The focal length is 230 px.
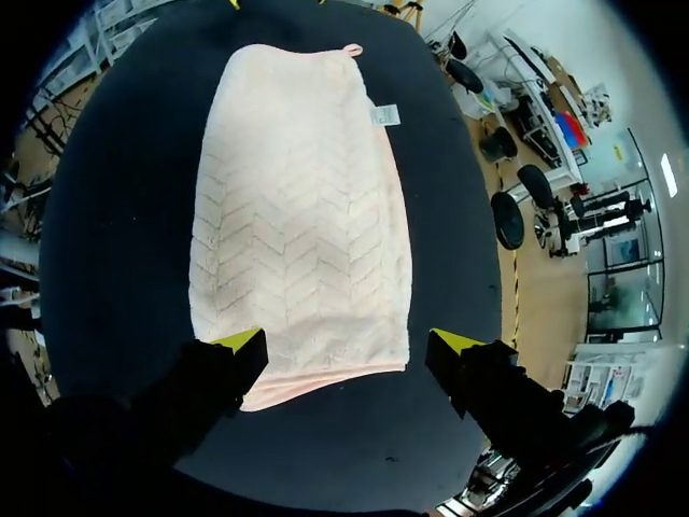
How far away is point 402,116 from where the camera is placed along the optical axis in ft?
0.867

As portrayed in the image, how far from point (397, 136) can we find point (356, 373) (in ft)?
0.872

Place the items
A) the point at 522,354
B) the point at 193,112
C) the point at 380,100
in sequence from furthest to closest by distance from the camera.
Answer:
the point at 522,354, the point at 380,100, the point at 193,112

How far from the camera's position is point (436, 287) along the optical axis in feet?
0.783

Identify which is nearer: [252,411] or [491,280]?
[252,411]

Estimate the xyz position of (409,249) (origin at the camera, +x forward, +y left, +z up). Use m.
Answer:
(0.231, -0.062, 0.007)

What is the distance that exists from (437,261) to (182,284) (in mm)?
261

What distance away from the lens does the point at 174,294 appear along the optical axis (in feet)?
0.507

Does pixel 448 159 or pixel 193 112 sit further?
pixel 448 159

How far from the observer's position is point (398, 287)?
0.218m

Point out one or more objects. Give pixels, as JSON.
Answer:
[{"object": "towel", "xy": [301, 205]}]

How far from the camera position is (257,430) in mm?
156

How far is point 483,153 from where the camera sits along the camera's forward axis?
1359mm

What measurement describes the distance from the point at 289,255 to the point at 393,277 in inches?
4.02

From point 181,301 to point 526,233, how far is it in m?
2.147

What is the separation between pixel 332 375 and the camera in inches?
5.76

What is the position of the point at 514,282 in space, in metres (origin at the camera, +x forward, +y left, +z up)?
(1.340, -1.202, -0.194)

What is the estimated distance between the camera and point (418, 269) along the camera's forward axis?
23.3 centimetres
